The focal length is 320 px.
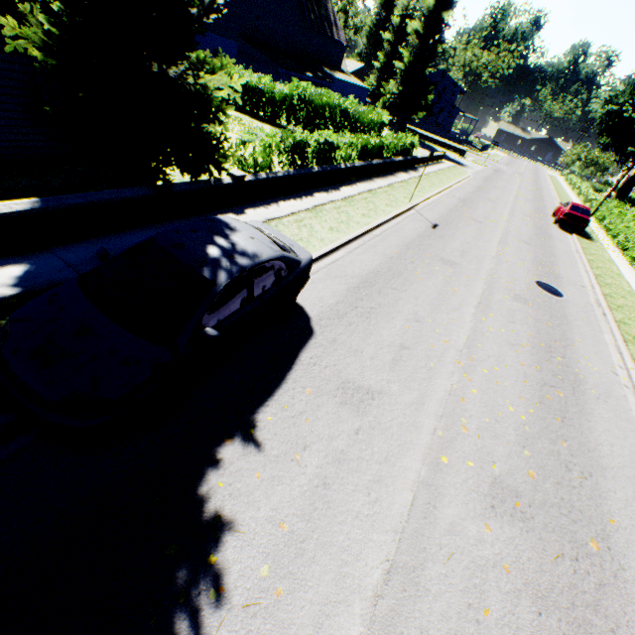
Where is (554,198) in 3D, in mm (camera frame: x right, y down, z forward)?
(26761, -13409, 35906)

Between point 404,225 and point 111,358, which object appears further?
point 404,225

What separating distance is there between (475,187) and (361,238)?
21.2 metres

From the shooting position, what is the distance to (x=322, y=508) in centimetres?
393

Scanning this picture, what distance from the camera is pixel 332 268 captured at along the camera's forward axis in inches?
345

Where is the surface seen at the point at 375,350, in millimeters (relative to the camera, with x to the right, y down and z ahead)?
(1198, 686, 6551)

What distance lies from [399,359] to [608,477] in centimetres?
414

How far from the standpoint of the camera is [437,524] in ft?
13.7

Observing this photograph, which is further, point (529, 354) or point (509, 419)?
point (529, 354)

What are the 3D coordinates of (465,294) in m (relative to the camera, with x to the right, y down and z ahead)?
(4.61, -0.73, 9.88)

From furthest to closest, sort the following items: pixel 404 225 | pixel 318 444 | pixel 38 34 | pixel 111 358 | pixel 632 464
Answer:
1. pixel 404 225
2. pixel 38 34
3. pixel 632 464
4. pixel 318 444
5. pixel 111 358

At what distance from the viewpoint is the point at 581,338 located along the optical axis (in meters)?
9.79

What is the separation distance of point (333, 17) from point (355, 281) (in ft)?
163

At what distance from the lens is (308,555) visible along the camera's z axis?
11.5 ft

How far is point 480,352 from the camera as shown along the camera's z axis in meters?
7.59

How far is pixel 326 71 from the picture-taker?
35.6m

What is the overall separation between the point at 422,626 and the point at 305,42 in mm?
47427

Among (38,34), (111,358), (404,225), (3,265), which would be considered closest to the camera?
(111,358)

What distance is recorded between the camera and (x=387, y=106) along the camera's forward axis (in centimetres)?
4391

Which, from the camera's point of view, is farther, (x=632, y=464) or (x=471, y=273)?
(x=471, y=273)

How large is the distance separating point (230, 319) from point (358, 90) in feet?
155

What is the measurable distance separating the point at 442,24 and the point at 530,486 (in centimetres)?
5210

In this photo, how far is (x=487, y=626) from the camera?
3479mm
